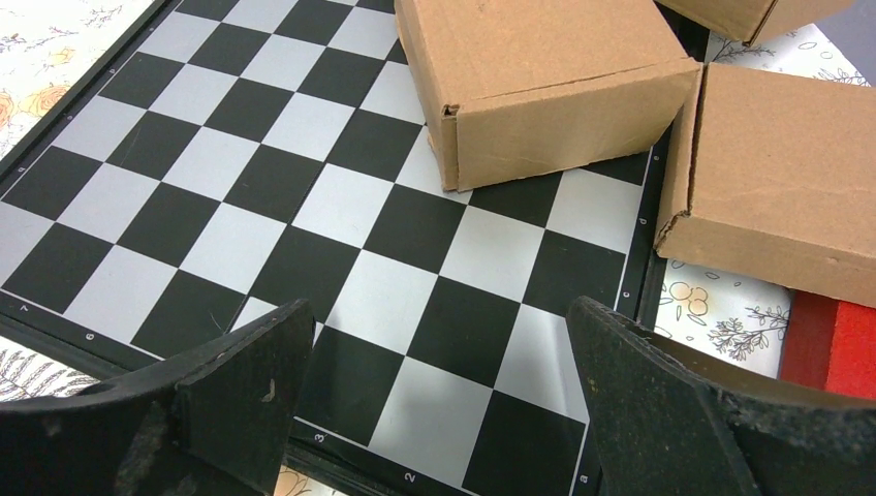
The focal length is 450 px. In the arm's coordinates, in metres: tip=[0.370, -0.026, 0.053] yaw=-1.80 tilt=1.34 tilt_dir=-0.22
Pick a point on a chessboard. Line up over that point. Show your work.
Chessboard: at (226, 191)
Going straight down, the gripper lands at: (444, 333)
Gap right in the image ≈ -0.102 m
Gap up in the image ≈ 0.069 m
Image right, in the arm's axes = (cos(yaw), sin(yaw)) = (cos(-1.80), sin(-1.80)) = (-0.227, -0.974)
Image up, in the arm's axes = (-sin(yaw), cos(yaw)) = (0.974, -0.227)
Move = gap right × image right + gap up × image up = -0.102 × (-0.227, -0.974) + 0.069 × (0.974, -0.227) = (0.090, 0.084) m
Target = tip + move = (0.370, -0.026) + (0.090, 0.084) = (0.460, 0.058) m
Distance to move = √(0.090² + 0.084²) = 0.123 m
Lined up before the move (within 0.02 m)? 0.123 ≥ 0.02, so no
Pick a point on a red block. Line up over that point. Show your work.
Red block: at (828, 353)
Going straight down, the gripper lands at: (444, 333)
Gap right in the image ≈ 0.142 m
Gap up in the image ≈ -0.010 m
Image right, in the arm's axes = (cos(yaw), sin(yaw)) = (cos(-1.80), sin(-1.80)) = (-0.227, -0.974)
Image up, in the arm's axes = (-sin(yaw), cos(yaw)) = (0.974, -0.227)
Move = gap right × image right + gap up × image up = 0.142 × (-0.227, -0.974) + (-0.010) × (0.974, -0.227) = (-0.042, -0.136) m
Target = tip + move = (0.370, -0.026) + (-0.042, -0.136) = (0.328, -0.162) m
Distance to move = √((-0.042)² + (-0.136)²) = 0.142 m
Lined up before the move (within 0.02 m)? 0.142 ≥ 0.02, so no
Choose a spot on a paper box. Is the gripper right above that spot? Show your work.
Paper box: at (746, 23)
Going straight down, the gripper lands at: (444, 333)
Gap right in the image ≈ 0.141 m
Gap up in the image ≈ 0.138 m
Image right, in the arm's axes = (cos(yaw), sin(yaw)) = (cos(-1.80), sin(-1.80)) = (-0.227, -0.974)
Image up, in the arm's axes = (-sin(yaw), cos(yaw)) = (0.974, -0.227)
Move = gap right × image right + gap up × image up = 0.141 × (-0.227, -0.974) + 0.138 × (0.974, -0.227) = (0.102, -0.169) m
Target = tip + move = (0.370, -0.026) + (0.102, -0.169) = (0.472, -0.195) m
Distance to move = √(0.102² + (-0.169)²) = 0.197 m
Lined up (within 0.02 m)? 0.197 ≥ 0.02, so no
